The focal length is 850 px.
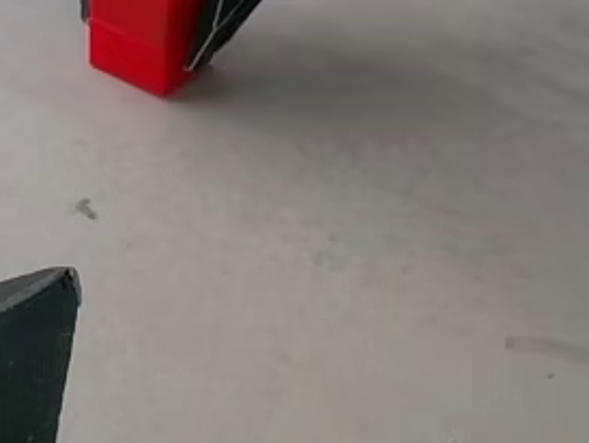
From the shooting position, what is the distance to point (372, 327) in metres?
0.212

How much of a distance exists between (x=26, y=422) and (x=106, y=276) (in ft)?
0.421

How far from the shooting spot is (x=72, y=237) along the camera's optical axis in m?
0.219

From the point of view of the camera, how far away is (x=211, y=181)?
244 millimetres

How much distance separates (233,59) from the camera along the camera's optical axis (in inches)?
11.61

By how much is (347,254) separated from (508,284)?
0.045 meters

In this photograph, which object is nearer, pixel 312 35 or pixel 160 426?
pixel 160 426

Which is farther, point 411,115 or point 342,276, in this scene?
point 411,115

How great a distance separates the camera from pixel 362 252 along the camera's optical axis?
23.2 centimetres

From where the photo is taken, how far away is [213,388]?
0.191 meters

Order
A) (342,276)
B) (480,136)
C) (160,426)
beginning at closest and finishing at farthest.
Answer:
1. (160,426)
2. (342,276)
3. (480,136)

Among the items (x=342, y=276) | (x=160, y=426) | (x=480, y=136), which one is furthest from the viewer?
(x=480, y=136)

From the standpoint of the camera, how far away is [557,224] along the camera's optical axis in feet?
0.839

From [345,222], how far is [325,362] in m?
0.051

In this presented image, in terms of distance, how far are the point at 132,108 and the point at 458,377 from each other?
130 mm

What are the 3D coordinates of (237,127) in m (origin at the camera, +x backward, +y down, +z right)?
(-0.265, -0.029, -0.018)

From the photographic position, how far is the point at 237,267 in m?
0.221

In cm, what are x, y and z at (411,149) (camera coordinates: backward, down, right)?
(-27.1, -2.3, 3.7)

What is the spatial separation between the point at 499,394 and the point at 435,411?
1.8 centimetres

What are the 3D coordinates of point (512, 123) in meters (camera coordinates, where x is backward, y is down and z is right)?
(-0.293, -0.034, 0.075)

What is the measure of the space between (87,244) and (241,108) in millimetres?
78

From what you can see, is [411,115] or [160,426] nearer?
[160,426]

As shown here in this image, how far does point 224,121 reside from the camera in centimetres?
26.6
